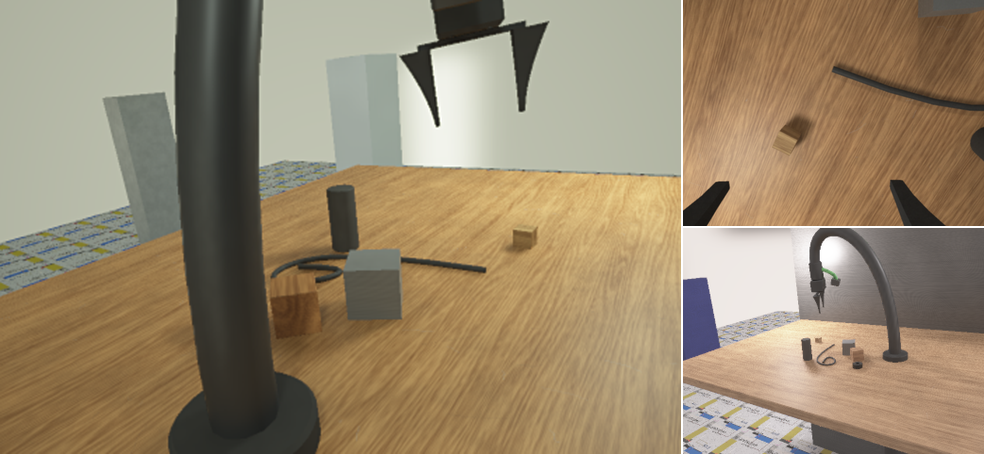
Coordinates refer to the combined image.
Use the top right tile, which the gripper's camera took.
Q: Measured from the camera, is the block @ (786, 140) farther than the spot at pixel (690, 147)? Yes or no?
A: No
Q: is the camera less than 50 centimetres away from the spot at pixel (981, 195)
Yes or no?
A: Yes
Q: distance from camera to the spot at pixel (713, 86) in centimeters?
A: 27.1
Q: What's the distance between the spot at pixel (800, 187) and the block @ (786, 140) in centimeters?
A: 7.4
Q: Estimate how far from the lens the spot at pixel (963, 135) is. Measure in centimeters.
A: 25.8
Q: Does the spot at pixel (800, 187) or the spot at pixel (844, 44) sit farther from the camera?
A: spot at pixel (800, 187)
